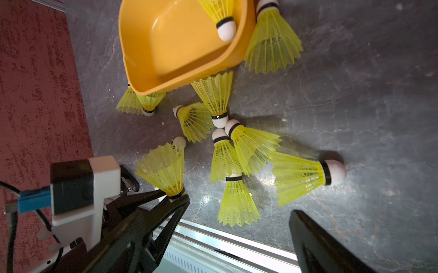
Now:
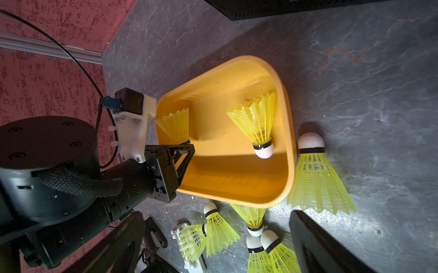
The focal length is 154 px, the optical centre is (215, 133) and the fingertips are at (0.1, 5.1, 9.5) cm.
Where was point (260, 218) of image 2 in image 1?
[224, 100]
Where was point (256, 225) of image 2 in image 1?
[220, 112]
